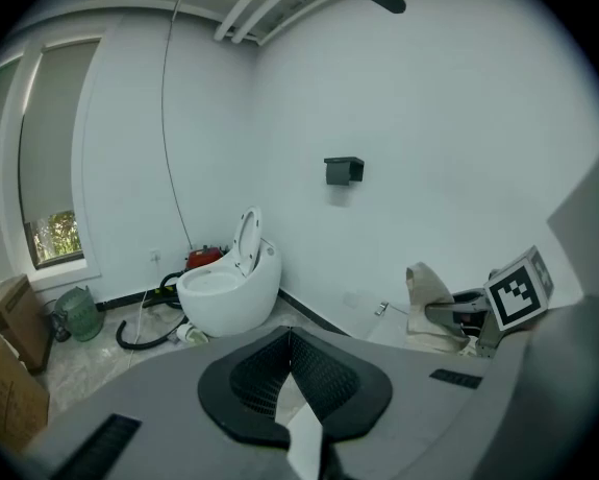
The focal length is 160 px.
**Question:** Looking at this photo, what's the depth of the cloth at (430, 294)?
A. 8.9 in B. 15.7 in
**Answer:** A. 8.9 in

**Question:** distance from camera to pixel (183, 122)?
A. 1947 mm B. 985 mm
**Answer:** B. 985 mm

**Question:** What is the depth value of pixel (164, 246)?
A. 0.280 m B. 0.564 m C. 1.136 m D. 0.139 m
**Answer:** C. 1.136 m

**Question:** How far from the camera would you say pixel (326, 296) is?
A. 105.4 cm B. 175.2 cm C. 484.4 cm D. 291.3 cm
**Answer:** A. 105.4 cm

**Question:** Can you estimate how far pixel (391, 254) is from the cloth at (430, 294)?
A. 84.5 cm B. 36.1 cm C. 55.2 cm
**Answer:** C. 55.2 cm

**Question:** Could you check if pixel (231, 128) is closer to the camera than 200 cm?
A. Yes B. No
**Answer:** A. Yes

